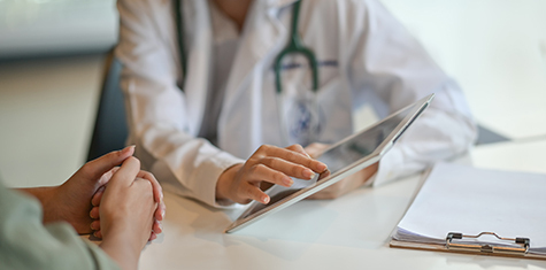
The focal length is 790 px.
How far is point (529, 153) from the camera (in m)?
1.42
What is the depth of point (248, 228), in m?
1.10
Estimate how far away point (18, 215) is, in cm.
78.3
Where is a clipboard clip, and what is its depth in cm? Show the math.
Position in the image: (486, 246)
Edge pixels: (446, 241), (528, 247)
Apparent size = √((528 − 446)² + (247 − 241)²) = 82 px
Actual size ≈ 10.0 cm
Distance from the camera = focal length × actual size ÷ apparent size = 790 × 10.0 ÷ 82 = 96.3 cm
